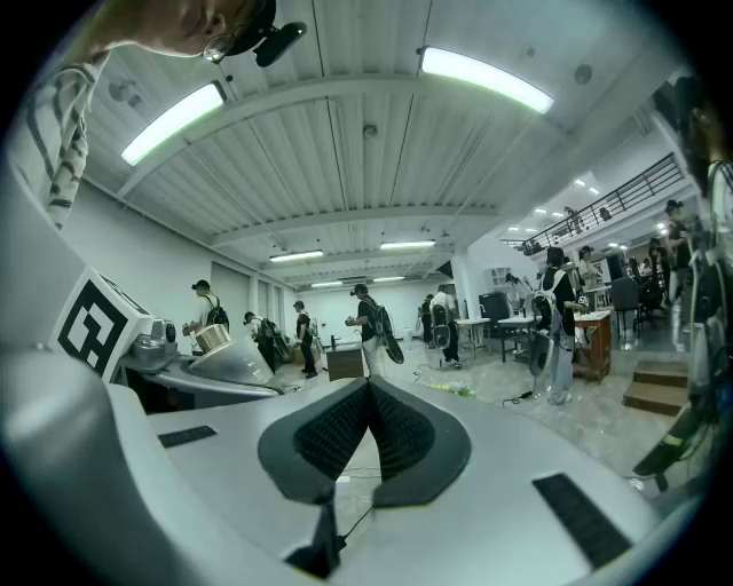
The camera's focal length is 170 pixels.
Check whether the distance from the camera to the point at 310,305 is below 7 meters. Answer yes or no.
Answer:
yes
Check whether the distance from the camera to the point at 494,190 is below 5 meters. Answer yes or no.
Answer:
yes
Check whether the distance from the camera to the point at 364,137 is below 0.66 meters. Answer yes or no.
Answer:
no
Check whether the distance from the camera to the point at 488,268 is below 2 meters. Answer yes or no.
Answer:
no
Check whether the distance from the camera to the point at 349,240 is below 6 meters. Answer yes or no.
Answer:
yes
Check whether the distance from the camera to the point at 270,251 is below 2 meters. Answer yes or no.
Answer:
no
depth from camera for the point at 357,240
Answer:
3.82 meters
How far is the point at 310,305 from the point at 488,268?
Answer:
5.68 meters
